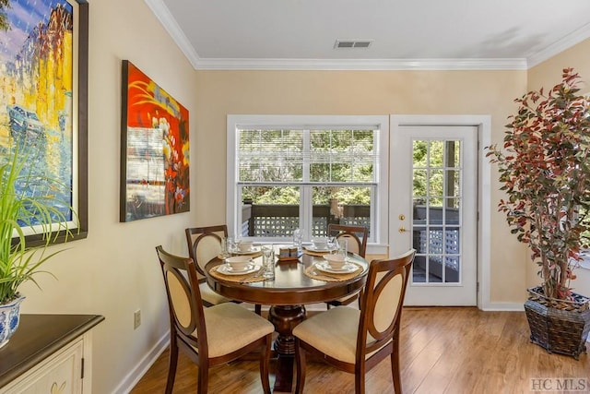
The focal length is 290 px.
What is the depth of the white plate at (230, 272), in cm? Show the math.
Opposite edges: (216, 269), (259, 269)
Real size ~ 28.4 cm
Size in the image = 259 - 216 = 43 px
Distance = focal length * real size / size in the image = 290 * 28.4 / 43 = 191.5 cm
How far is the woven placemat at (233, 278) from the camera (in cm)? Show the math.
Opposite edges: (208, 273), (262, 274)
Real size ~ 33.3 cm
Size in the image = sqrt((262 - 208)**2 + (274 - 273)**2) = 54 px
Distance = focal length * real size / size in the image = 290 * 33.3 / 54 = 178.8 cm
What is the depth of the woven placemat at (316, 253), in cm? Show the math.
Opposite edges: (302, 251), (329, 252)
Real size ~ 22.3 cm
Size in the image = sqrt((329 - 302)**2 + (252 - 251)**2) = 27 px
Distance = focal length * real size / size in the image = 290 * 22.3 / 27 = 239.5 cm
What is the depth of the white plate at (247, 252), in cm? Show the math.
Opposite edges: (229, 253), (260, 249)
Real size ~ 25.7 cm
Size in the image = sqrt((260 - 229)**2 + (253 - 249)**2) = 31 px
Distance = focal length * real size / size in the image = 290 * 25.7 / 31 = 240.4 cm
